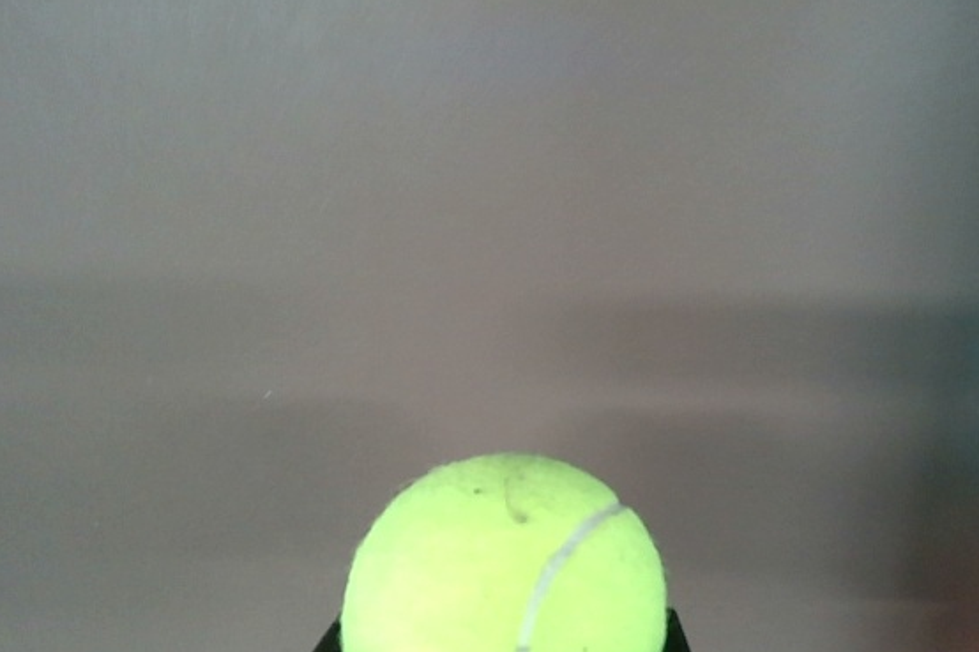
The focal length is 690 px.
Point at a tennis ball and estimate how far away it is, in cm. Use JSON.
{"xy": [502, 622], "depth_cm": 11.3}
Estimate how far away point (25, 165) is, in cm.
22.5
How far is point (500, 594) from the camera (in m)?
0.114
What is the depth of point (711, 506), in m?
0.266
